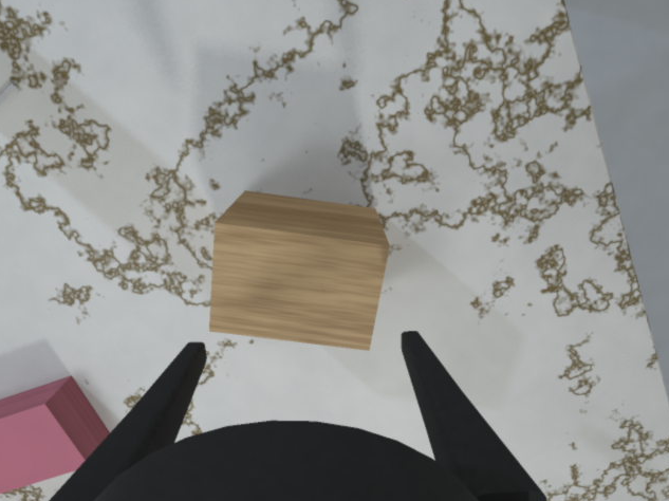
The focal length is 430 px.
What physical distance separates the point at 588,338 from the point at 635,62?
1148 millimetres

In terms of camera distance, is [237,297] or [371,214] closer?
[237,297]

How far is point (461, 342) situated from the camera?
0.886 ft

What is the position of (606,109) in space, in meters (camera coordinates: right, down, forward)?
(0.710, -0.369, 1.127)

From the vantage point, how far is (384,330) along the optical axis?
267mm

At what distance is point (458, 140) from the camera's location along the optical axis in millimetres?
229

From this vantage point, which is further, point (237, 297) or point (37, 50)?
point (37, 50)

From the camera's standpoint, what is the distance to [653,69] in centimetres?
109.5

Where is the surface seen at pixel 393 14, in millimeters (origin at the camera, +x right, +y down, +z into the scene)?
(29, -115, 209)

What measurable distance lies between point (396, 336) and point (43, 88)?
0.237m

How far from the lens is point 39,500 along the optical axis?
0.312m

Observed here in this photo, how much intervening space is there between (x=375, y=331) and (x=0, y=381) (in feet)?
0.800

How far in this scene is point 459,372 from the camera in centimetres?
27.7

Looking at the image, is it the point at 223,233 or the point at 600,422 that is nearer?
the point at 223,233

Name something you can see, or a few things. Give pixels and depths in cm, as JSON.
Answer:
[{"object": "block", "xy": [297, 271], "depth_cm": 18.4}]

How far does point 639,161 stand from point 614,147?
0.280 ft

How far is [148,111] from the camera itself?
0.223 metres

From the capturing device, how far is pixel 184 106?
22.3cm
